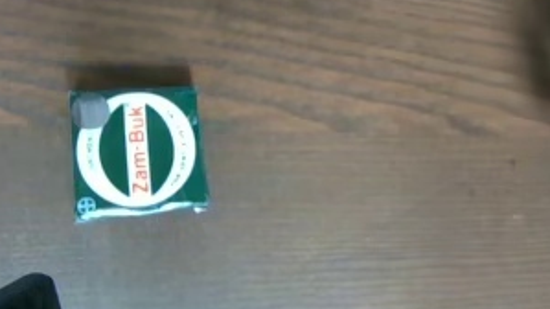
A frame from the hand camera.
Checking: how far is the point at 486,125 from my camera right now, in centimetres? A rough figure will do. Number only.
38
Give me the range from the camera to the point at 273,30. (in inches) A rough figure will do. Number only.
14
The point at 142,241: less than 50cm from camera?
yes
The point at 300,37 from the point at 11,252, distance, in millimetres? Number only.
190
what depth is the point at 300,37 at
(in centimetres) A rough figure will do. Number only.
35
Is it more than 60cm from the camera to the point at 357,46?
no
